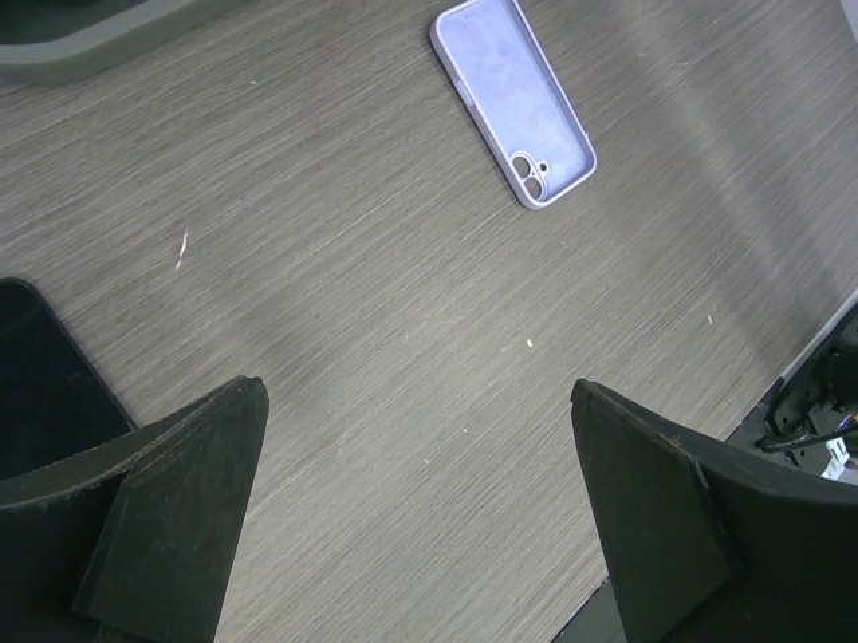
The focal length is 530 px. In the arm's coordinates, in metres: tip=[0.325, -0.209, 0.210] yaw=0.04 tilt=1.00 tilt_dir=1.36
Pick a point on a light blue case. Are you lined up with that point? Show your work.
Light blue case: pixel (484, 40)
Going straight down, the gripper lands at: (311, 375)
Gap right in the image ≈ 0.119 m
Gap up in the image ≈ 0.238 m
Image right, in the arm's axes = (cos(yaw), sin(yaw)) = (cos(0.04), sin(0.04)) = (0.999, 0.040)
Image up, in the arm's axes = (-sin(yaw), cos(yaw)) = (-0.040, 0.999)
Move = gap right × image right + gap up × image up = 0.119 × (0.999, 0.040) + 0.238 × (-0.040, 0.999) = (0.109, 0.243) m
Goal = tip + move = (0.325, -0.209) + (0.109, 0.243) = (0.434, 0.034) m
Distance to move = √(0.109² + 0.243²) = 0.266 m
Lined up (within 0.02 m)? 0.266 ≥ 0.02, so no
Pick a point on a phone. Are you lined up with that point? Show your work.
Phone: pixel (60, 411)
Going straight down, the gripper lands at: (311, 375)
Gap right in the image ≈ -0.132 m
Gap up in the image ≈ -0.018 m
Image right, in the arm's axes = (cos(yaw), sin(yaw)) = (cos(0.04), sin(0.04)) = (0.999, 0.040)
Image up, in the arm's axes = (-sin(yaw), cos(yaw)) = (-0.040, 0.999)
Move = gap right × image right + gap up × image up = -0.132 × (0.999, 0.040) + (-0.018) × (-0.040, 0.999) = (-0.131, -0.023) m
Goal = tip + move = (0.325, -0.209) + (-0.131, -0.023) = (0.194, -0.232) m
Distance to move = √((-0.131)² + (-0.023)²) = 0.133 m
Lined up (within 0.02 m)? 0.133 ≥ 0.02, so no
